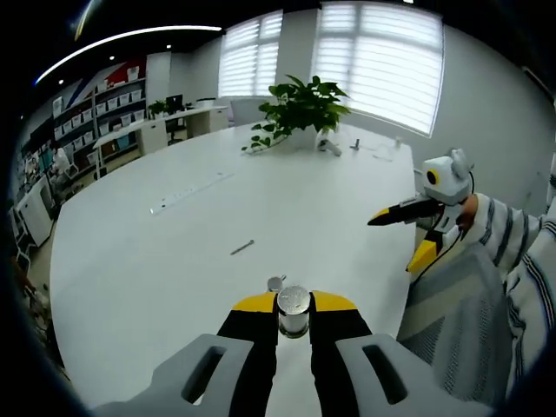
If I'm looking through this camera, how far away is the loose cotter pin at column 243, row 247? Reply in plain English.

The loose cotter pin at column 243, row 247 sits about 13.3 inches away.

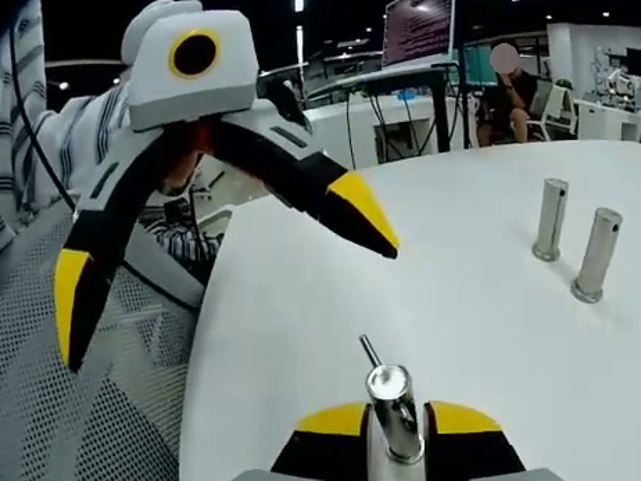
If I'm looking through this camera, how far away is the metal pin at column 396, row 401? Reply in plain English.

The metal pin at column 396, row 401 sits about 2.9 inches away.

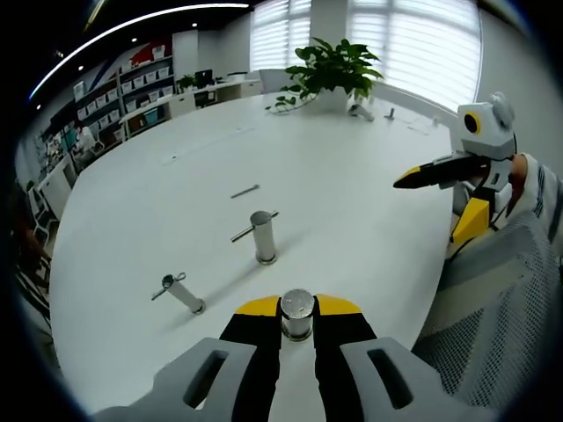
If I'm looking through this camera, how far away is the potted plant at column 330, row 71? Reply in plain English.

The potted plant at column 330, row 71 sits about 22.7 inches away.

